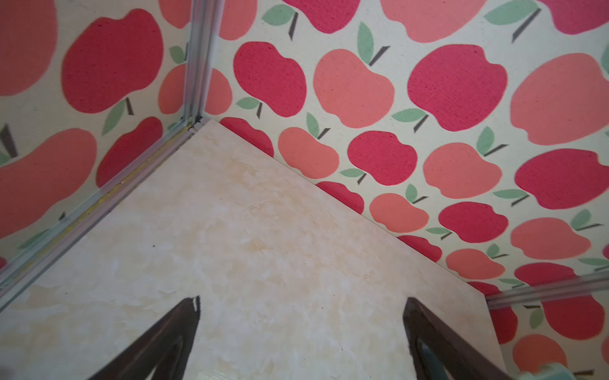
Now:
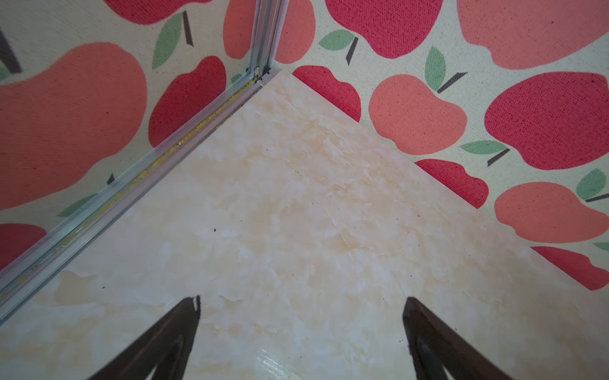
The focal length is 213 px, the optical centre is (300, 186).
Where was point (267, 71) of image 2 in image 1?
[199, 120]
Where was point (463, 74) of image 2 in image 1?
[329, 129]
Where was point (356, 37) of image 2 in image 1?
[260, 102]
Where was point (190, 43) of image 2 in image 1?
[131, 113]
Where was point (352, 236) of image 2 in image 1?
[262, 241]
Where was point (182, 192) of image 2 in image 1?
[126, 221]
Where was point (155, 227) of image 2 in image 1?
[106, 248]
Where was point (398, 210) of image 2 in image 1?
[299, 220]
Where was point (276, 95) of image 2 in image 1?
[205, 141]
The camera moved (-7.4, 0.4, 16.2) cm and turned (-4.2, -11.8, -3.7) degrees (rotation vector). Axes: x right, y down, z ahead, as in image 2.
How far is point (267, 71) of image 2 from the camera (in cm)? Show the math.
In image 1: (199, 120)
Lens distortion: small, but non-square pixels can throw off triangulation
Depth ≈ 47.4 cm
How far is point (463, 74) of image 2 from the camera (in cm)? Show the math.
In image 1: (329, 129)
Lens distortion: small, but non-square pixels can throw off triangulation
Depth ≈ 35.0 cm
